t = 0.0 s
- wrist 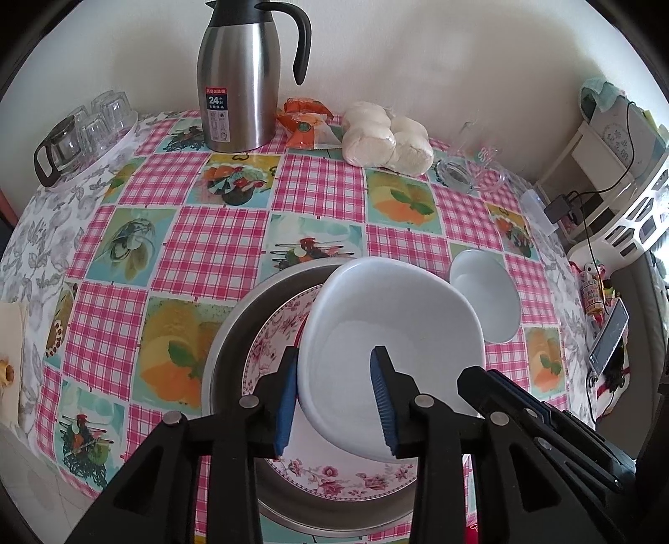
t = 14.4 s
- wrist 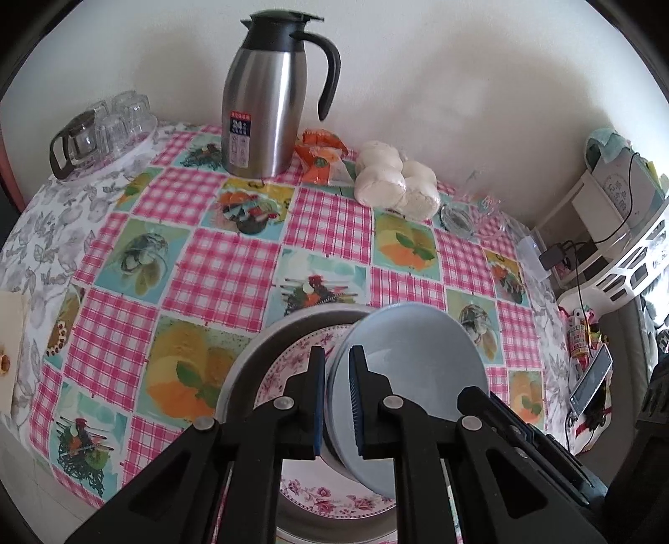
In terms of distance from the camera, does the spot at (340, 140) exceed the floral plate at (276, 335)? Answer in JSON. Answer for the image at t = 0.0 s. {"value": true}
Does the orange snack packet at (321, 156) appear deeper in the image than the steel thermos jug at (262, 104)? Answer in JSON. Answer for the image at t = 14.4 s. {"value": true}
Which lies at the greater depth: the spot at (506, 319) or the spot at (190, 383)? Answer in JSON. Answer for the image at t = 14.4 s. {"value": "spot at (506, 319)"}
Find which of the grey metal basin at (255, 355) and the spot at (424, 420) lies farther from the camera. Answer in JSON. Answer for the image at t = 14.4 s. {"value": "grey metal basin at (255, 355)"}
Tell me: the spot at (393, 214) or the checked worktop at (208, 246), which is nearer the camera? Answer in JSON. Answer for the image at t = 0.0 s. {"value": "checked worktop at (208, 246)"}
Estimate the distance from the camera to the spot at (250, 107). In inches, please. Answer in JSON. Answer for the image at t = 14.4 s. {"value_in": 10.7}
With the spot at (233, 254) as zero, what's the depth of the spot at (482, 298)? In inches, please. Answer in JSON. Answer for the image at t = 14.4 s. {"value_in": 3.1}
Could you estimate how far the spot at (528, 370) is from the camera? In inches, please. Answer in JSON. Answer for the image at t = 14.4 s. {"value_in": 13.4}
